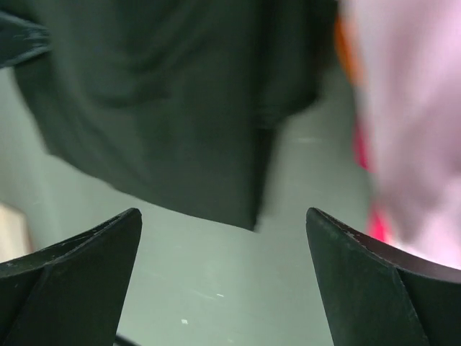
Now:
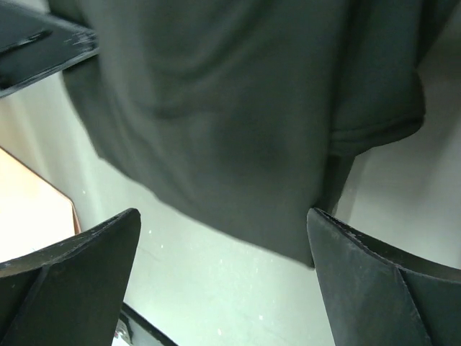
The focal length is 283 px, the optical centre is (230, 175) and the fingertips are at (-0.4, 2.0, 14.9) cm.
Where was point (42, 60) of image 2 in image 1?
out of view
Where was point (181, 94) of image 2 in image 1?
[133, 85]
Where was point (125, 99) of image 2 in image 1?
[79, 92]
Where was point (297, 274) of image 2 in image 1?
[245, 243]
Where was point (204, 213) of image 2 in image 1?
[159, 193]
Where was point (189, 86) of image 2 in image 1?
[139, 78]
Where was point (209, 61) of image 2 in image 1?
[156, 56]
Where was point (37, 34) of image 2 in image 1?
out of view
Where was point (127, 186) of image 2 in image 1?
[82, 183]
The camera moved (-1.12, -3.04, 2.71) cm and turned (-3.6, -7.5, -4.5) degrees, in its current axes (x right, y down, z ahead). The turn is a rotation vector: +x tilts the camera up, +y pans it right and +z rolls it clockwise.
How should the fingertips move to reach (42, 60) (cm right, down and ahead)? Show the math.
In image 1: out of view, so can't triangulate
Estimated depth ~ 19.7 cm
Right of the camera ~ -13.3 cm
Down from the camera ~ -8.1 cm
Offset = (right, down, depth) - fingertips = (-13.3, -8.1, 19.7) - (-0.4, 2.0, 14.9) = (-12.9, -10.1, 4.8) cm
Between the fingers? no
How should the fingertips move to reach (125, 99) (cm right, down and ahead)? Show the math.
In image 1: (79, 92)
Lens distortion: small
Without the rotation = (79, 92) rotated by (3.6, 7.5, 4.5) degrees = (128, 68)
Disparity in y = 68 - 99 = -31 px
Pixels from centre = 68 - 175 = -107 px
Depth = (focal length * move down - pixels from centre * move ahead) / disparity = (283 * (-3.04) - (-107) * 2.71) / (-31) = (-860.32 - (-289.97)) / (-31) = -570.35 / (-31) = 18.4 cm
Right of the camera = (x - centre x) * depth / focal length = (125 - 230) * 18.4 / 283 = -6.8 cm
Down from the camera = (y - centre y) * depth / focal length = (99 - 175) * 18.4 / 283 = -4.9 cm
Offset = (right, down, depth) - fingertips = (-6.8, -4.9, 18.4) - (-0.4, 2.0, 14.9) = (-6.4, -6.9, 3.5) cm
Between the fingers? no
